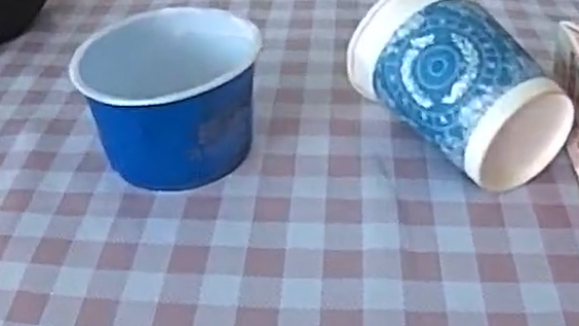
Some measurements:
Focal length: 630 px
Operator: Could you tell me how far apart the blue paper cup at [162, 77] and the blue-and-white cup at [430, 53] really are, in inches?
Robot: 4.9
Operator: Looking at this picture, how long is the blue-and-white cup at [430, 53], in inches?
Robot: 4.0
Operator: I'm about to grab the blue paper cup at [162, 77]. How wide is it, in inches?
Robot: 2.6
